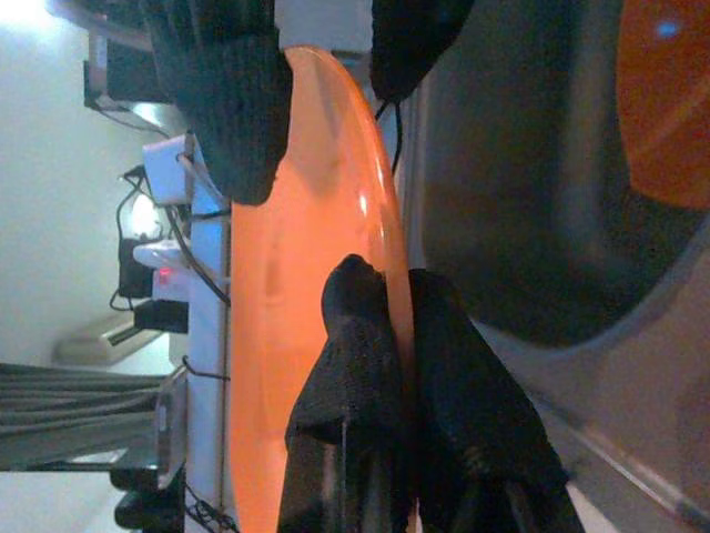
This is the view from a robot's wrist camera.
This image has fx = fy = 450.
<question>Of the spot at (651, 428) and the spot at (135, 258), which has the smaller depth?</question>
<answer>the spot at (651, 428)</answer>
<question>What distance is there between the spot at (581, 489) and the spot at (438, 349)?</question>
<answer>11.4 centimeters</answer>
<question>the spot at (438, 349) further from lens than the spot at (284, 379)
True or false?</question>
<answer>false</answer>
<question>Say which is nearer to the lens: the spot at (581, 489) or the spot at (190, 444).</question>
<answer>the spot at (581, 489)</answer>
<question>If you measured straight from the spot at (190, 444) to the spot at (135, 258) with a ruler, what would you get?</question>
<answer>22.3 centimeters</answer>
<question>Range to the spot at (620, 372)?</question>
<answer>13.1 centimeters</answer>
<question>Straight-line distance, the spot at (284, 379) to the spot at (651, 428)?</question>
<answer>15.1 centimeters</answer>
